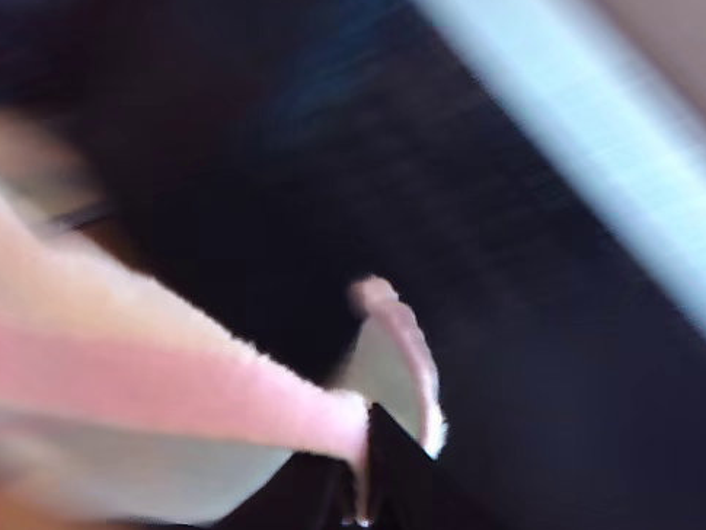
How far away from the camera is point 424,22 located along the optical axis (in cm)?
32.2

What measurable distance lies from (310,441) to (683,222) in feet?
0.76

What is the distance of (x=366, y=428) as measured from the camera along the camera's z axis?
117 millimetres

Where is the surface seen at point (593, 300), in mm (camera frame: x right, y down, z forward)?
(109, 16, 301)

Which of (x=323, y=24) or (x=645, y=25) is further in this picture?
(x=323, y=24)

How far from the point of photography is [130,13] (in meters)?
0.42

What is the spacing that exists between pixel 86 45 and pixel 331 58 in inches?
7.80

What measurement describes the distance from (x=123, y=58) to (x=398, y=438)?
393mm

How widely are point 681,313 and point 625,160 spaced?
70 millimetres

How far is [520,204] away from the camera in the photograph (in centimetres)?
31.1

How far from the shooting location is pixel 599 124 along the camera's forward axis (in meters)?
0.29

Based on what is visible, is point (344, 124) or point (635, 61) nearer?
point (635, 61)

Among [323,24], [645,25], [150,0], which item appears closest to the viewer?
[645,25]

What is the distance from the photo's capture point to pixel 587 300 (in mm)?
302

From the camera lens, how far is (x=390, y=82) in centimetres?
33.5

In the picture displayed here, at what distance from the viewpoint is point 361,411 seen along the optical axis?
0.405ft

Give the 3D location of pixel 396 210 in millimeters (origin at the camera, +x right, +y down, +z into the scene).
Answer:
(23, -28, 343)
